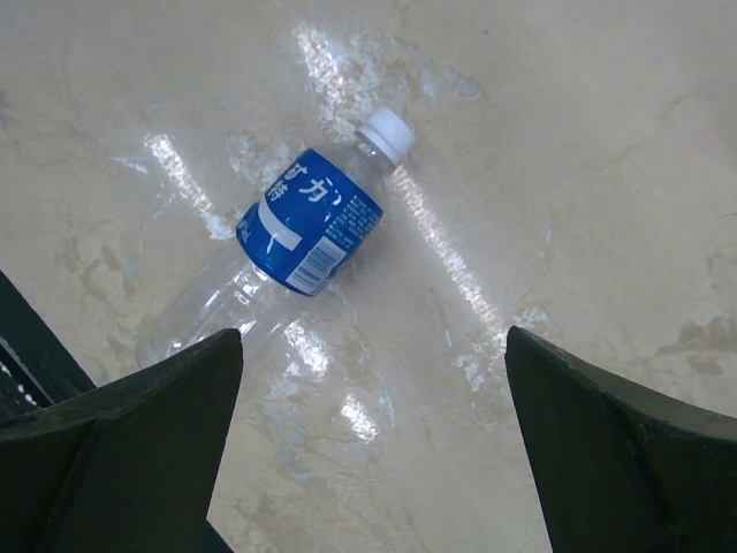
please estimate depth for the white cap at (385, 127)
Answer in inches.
~10.1 in
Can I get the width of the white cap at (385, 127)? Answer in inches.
~0.8 in
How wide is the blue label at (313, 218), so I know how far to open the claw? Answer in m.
~0.069 m
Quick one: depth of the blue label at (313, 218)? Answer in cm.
~24.6 cm
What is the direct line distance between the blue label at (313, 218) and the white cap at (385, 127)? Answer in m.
~0.067 m
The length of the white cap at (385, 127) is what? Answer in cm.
~3.0 cm
